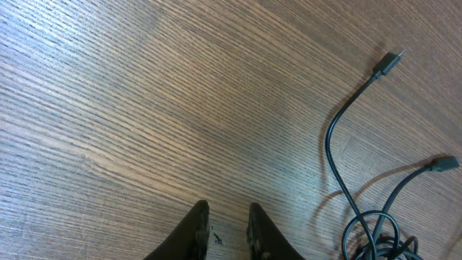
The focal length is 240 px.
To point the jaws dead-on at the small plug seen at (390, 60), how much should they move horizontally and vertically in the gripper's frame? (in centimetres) You'd move 12.3 centimetres to the right and 4.2 centimetres up.
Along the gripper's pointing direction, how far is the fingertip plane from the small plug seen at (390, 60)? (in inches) 4.4 inches.
